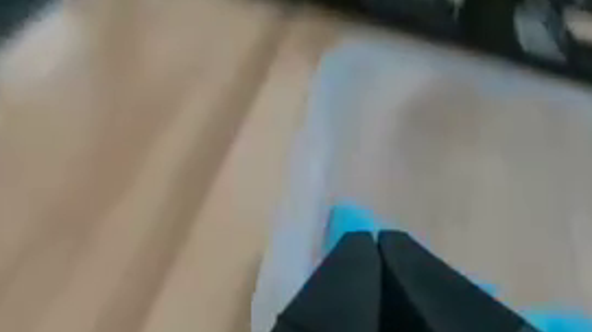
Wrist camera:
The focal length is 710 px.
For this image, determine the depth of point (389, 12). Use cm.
Around 65.8 cm.
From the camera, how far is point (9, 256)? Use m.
Around 0.356 m.
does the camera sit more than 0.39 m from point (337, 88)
No.
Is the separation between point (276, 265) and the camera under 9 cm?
No.
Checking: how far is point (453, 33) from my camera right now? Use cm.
Around 65.6 cm.
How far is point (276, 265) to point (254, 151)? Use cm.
Around 28.8 cm.
